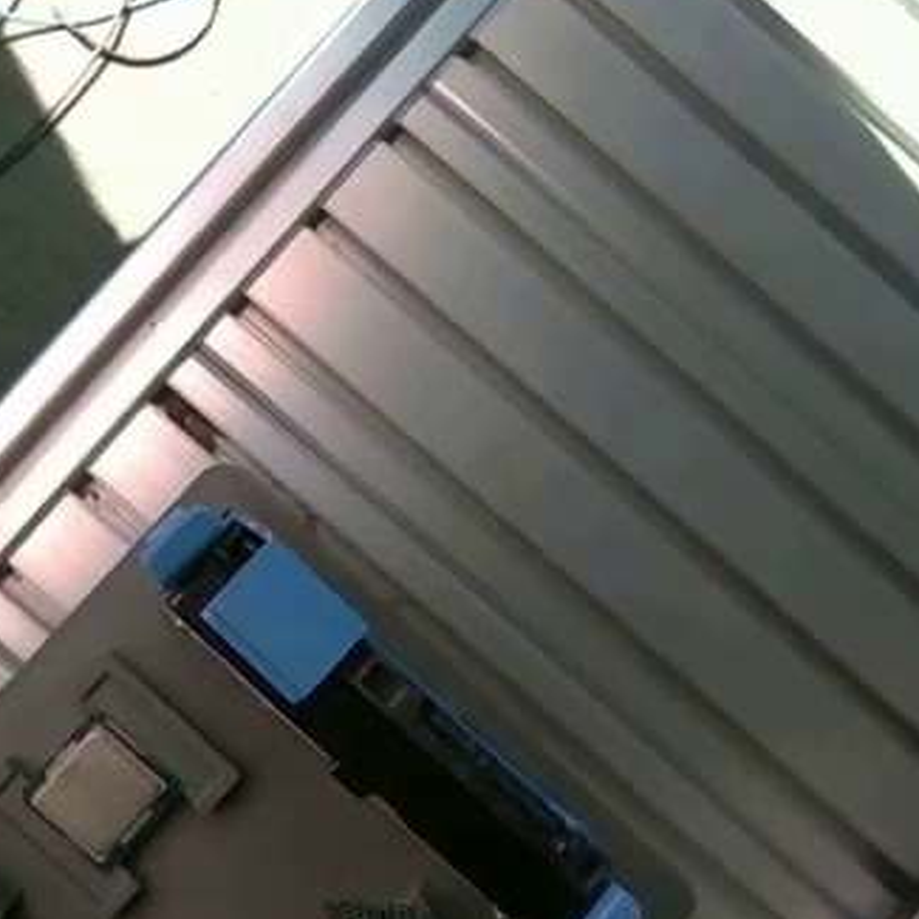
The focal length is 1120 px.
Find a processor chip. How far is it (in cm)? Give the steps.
Pixel: (100, 793)
Endpoints: (58, 755), (134, 831)
Size in the image = sqrt((134 - 58)^2 + (831 - 755)^2) = 107 px
Real size: about 3.4 cm
Distance = focal length * real size / size in the image = 1120 * 3.4 / 107 = 35.6 cm
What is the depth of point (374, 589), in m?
0.377
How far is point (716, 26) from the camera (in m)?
0.388
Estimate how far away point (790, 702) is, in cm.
37.9
